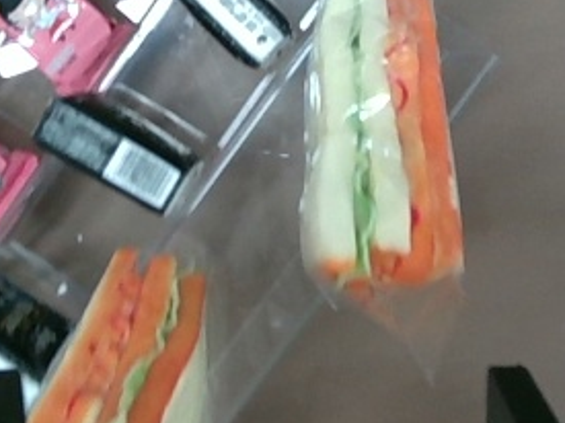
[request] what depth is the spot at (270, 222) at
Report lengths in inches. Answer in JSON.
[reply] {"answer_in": 20.5}
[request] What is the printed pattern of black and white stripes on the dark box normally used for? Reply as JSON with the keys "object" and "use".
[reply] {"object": "barcode", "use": "being scanned to identify a product"}
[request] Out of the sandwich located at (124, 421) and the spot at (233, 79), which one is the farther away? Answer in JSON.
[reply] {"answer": "spot at (233, 79)"}
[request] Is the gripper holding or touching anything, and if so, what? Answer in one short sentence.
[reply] The gripper isn't holding or touching anything.
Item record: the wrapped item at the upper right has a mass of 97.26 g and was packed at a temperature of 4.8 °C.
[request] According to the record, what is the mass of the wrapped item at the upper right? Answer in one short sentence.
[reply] Its mass is 97.26 g.
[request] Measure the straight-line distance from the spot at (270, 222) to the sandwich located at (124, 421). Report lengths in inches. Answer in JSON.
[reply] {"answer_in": 9.4}
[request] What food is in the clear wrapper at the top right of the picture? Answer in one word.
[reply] Sandwich
